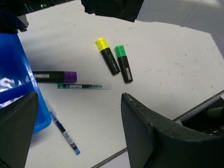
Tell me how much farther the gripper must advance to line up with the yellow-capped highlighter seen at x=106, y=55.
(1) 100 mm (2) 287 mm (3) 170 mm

(2)

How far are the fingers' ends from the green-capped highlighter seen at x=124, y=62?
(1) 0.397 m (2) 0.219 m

(1)

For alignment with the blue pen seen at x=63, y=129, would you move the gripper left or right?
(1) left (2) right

(1)

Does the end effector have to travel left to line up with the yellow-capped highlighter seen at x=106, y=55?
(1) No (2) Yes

(1)

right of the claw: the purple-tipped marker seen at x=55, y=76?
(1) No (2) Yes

(1)

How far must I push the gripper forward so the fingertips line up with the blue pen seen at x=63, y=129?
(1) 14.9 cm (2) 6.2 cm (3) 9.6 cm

(3)

